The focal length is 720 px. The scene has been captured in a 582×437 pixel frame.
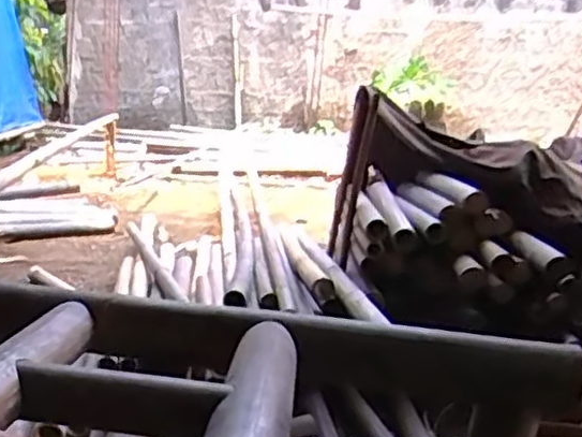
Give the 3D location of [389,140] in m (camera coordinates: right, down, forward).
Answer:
(0.297, -0.233, 2.505)

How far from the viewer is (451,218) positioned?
7.108 ft

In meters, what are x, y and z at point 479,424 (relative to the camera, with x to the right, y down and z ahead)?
(0.191, 0.216, 0.765)

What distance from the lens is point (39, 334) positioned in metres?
0.621

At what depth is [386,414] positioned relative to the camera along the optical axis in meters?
1.909

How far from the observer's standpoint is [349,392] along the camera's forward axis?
2.049 metres

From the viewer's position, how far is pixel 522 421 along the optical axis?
2.444ft

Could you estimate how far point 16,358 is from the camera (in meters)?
0.564

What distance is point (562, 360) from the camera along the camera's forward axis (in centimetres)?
73.2

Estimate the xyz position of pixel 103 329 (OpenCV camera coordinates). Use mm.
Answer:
(-199, 117, 734)

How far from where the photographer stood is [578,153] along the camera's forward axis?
8.153 feet

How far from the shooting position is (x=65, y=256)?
8.834 ft
